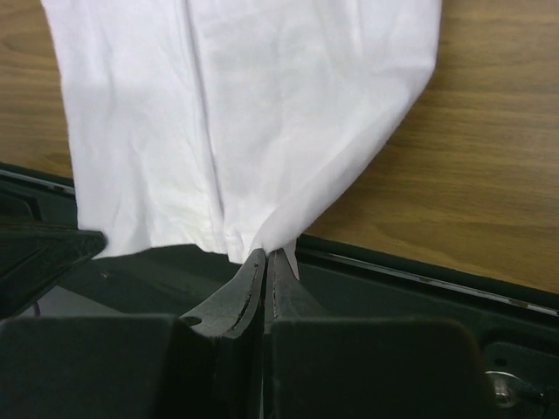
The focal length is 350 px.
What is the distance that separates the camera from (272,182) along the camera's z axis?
8.00 inches

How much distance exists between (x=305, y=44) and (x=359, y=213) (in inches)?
3.77

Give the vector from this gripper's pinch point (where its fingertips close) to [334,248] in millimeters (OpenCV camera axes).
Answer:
(39, 4, 71)

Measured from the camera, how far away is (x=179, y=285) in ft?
0.99

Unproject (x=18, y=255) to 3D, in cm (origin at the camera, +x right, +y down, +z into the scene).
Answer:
(-16.4, 2.7, 21.4)

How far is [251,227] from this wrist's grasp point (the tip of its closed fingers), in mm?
73

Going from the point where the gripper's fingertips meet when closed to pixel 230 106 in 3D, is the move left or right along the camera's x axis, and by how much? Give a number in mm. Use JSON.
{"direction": "left", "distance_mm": 24}

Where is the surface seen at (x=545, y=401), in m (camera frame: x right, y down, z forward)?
(0.153, 0.110, 0.199)

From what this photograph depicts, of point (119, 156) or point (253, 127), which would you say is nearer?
point (253, 127)

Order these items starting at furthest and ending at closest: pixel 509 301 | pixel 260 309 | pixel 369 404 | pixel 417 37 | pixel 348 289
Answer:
pixel 348 289
pixel 509 301
pixel 417 37
pixel 260 309
pixel 369 404

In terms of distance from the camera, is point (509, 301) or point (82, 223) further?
point (82, 223)

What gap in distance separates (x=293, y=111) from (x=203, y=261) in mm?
147

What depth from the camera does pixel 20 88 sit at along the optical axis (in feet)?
0.95

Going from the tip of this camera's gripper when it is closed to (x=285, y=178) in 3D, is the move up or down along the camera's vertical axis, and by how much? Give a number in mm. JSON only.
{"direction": "up", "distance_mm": 38}

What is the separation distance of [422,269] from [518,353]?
0.233ft

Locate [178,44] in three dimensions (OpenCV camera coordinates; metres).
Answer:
(-0.059, -0.097, 0.198)

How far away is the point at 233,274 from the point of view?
26.5cm

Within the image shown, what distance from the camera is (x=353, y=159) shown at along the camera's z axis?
0.17 m

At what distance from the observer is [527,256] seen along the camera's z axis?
0.561 feet

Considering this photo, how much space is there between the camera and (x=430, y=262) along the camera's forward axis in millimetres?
195

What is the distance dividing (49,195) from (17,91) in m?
0.10

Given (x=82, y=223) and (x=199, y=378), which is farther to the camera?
(x=82, y=223)

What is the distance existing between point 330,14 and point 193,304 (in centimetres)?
24.8

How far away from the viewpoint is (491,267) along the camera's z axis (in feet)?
0.59

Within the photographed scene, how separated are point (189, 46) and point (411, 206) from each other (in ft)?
0.50

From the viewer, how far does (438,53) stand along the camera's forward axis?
0.498 feet

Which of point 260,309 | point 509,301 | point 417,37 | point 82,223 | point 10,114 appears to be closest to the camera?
point 260,309
